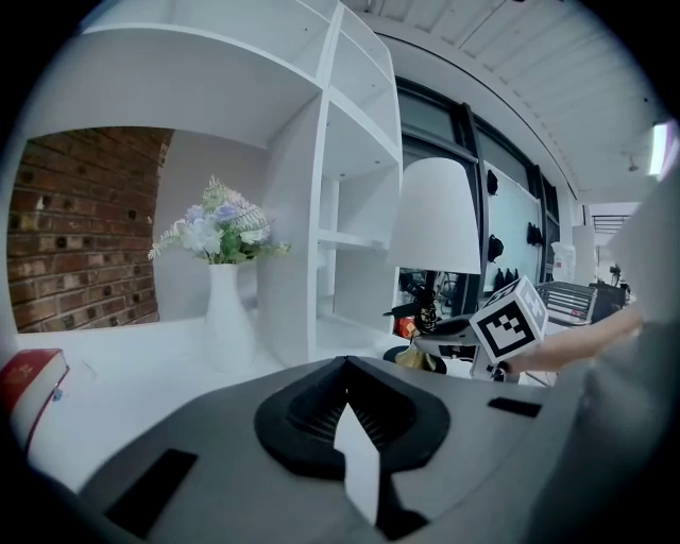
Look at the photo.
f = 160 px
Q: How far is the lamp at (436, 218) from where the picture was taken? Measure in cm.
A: That's 19.1 cm.
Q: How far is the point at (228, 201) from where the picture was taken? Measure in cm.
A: That's 23.2 cm.
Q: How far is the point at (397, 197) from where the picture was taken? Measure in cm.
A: That's 38.2 cm.
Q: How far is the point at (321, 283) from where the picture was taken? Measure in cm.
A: That's 57.7 cm.
